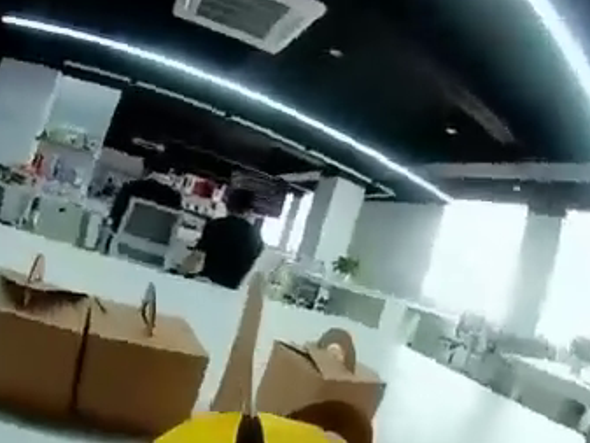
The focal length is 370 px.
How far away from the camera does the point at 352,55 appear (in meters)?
2.91

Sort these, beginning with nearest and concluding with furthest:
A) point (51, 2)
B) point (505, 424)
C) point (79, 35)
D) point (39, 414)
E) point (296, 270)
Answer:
point (39, 414) → point (505, 424) → point (51, 2) → point (79, 35) → point (296, 270)

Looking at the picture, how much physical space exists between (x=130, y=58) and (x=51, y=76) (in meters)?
1.15

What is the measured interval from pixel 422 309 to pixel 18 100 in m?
5.96

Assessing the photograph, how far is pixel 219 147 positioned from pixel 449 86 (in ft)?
13.06

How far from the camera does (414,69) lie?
2.83 meters

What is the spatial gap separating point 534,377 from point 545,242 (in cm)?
263.3

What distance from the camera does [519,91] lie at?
2.56m

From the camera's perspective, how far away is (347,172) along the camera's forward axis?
6.14m

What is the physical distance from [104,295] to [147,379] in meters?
0.42

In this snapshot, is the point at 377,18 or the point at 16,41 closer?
the point at 377,18

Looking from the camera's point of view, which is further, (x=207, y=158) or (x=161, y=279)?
(x=207, y=158)

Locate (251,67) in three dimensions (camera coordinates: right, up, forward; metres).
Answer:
(-0.403, 1.572, 3.525)

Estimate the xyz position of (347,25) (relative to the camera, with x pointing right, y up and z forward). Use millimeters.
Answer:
(441, 1478, 2511)

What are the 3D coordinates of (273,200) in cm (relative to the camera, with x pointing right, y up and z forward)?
(-20.0, 20.1, 356.2)

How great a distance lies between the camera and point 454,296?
4875mm

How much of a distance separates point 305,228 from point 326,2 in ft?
14.04

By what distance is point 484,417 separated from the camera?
1.886 feet

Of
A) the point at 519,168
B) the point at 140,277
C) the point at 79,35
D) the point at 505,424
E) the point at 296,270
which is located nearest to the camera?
the point at 505,424

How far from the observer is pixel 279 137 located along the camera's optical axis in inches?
216.36

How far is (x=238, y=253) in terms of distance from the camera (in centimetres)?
242.1

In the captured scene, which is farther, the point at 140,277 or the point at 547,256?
the point at 547,256

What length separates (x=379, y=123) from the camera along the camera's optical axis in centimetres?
412.3
